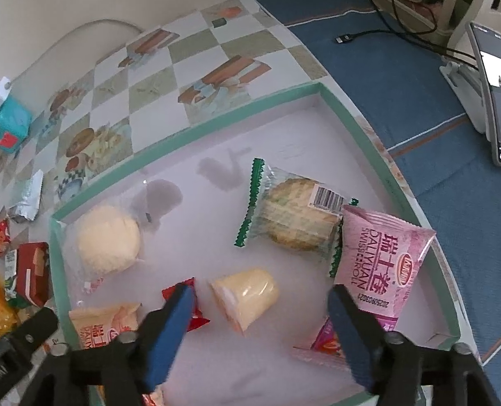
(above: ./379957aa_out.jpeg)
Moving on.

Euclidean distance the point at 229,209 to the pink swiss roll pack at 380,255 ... 118 mm
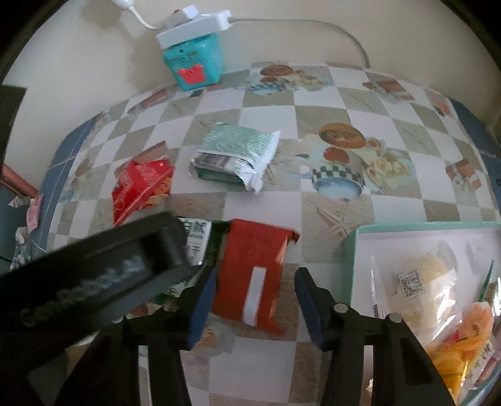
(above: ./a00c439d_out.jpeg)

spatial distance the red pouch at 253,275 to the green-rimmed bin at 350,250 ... 67 mm
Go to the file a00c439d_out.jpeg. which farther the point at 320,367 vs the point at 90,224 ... The point at 90,224
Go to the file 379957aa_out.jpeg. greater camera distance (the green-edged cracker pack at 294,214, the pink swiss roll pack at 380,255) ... The green-edged cracker pack
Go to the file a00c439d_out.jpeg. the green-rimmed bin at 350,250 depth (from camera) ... 117 mm
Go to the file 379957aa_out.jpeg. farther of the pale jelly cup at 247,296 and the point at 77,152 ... The point at 77,152
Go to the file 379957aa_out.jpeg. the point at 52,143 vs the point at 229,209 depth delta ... 92 mm
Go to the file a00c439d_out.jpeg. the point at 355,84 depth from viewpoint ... 211 mm
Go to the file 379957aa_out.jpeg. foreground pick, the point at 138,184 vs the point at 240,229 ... The point at 240,229
